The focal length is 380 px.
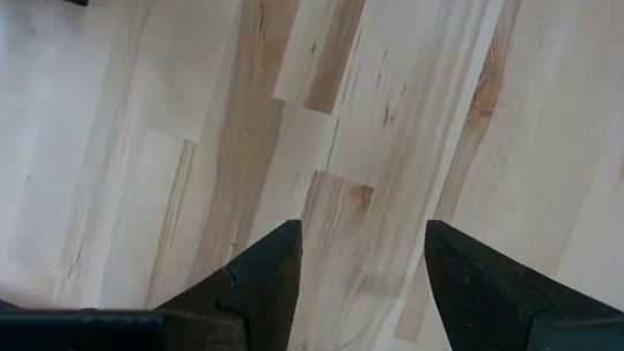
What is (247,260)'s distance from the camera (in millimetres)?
79

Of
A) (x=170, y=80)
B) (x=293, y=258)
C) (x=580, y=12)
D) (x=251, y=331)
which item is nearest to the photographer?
(x=251, y=331)

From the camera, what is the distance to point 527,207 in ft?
0.783

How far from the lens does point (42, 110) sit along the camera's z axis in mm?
303

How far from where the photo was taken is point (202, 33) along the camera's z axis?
27.4 centimetres

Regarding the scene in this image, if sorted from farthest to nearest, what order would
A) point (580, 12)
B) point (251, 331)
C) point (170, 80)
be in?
point (170, 80) > point (580, 12) > point (251, 331)

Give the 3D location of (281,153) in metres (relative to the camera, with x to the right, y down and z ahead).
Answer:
(-0.021, -0.016, 0.268)

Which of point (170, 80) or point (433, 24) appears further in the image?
point (170, 80)

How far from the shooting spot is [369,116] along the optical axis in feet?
0.837

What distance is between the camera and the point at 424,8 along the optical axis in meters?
0.244

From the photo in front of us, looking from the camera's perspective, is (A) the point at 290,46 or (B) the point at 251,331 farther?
(A) the point at 290,46

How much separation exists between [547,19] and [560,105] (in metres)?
0.057

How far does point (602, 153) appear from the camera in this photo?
0.747 feet

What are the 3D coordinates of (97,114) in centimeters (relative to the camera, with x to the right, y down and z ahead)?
(-16.3, -4.7, 29.4)

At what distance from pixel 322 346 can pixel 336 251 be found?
0.071 metres

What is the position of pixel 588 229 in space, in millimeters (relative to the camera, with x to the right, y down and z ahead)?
(181, 36, 232)

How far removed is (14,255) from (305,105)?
266 mm

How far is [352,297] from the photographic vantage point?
0.869 feet

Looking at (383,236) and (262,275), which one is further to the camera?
(383,236)

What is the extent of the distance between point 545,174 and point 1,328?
10.62 inches

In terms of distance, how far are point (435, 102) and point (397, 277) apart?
12.3 centimetres

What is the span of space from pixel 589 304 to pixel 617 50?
24.1 centimetres

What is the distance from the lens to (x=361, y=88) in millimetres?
255
